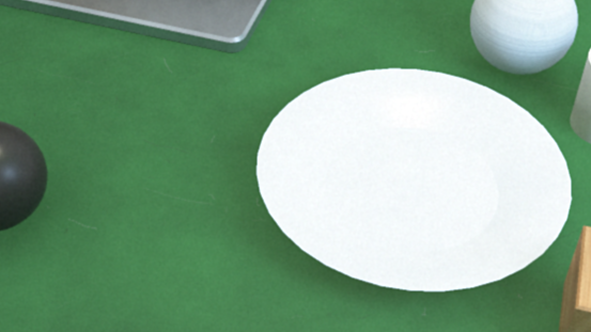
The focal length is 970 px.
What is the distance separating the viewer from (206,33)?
0.621 metres

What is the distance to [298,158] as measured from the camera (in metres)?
0.542

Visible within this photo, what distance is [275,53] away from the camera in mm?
627

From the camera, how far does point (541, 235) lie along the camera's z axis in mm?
497

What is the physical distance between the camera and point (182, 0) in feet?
2.119

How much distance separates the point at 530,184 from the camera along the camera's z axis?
0.531 metres

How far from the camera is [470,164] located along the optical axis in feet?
1.811
